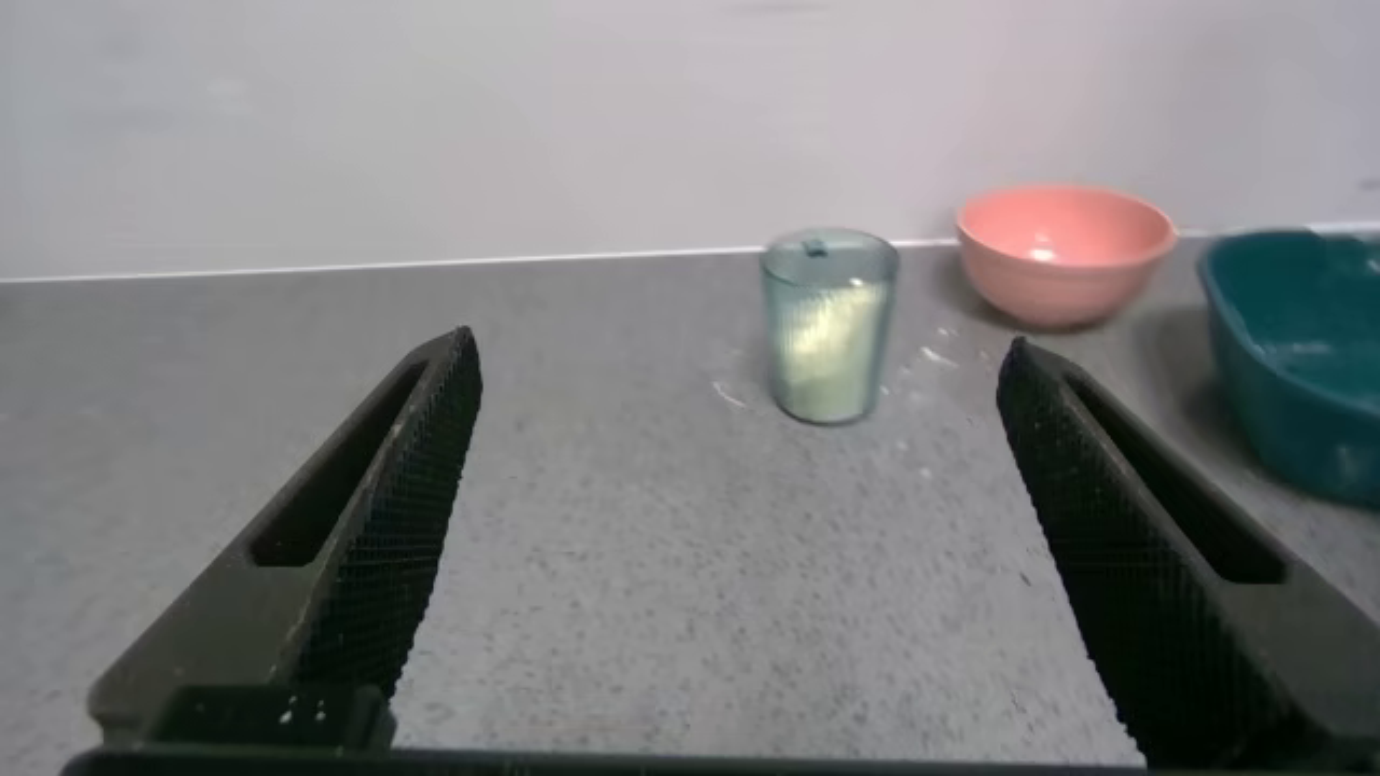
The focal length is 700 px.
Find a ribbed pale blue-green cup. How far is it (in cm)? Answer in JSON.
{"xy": [826, 266], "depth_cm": 47.8}
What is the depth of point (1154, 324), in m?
0.526
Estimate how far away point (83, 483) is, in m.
0.506
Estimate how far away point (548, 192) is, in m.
0.704
